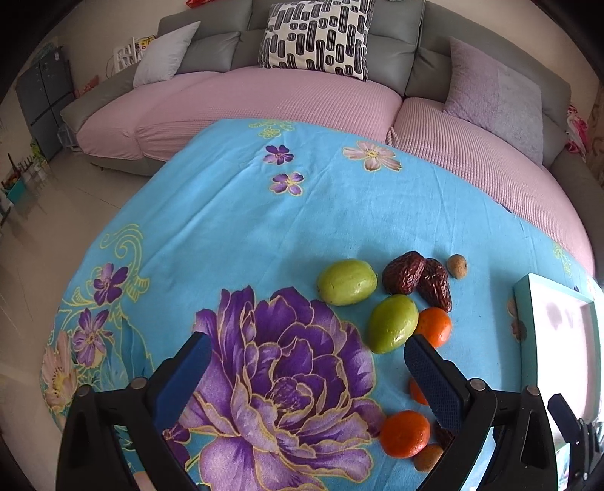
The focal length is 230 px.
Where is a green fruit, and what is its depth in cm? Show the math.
Location: (349, 280)
Edges: (318, 289), (376, 275)
Size in the image = sqrt((376 - 318)^2 + (289 - 275)^2) = 60 px
Actual size: about 4.9 cm
Distance = focal length * actual size / size in the image = 230 * 4.9 / 60 = 18.8 cm
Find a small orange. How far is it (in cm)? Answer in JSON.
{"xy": [435, 324], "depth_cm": 16.1}
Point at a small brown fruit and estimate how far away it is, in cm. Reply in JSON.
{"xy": [456, 263], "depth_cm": 20.3}
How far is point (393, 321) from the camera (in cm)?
16.0
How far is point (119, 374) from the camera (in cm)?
14.2
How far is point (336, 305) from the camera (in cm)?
19.4
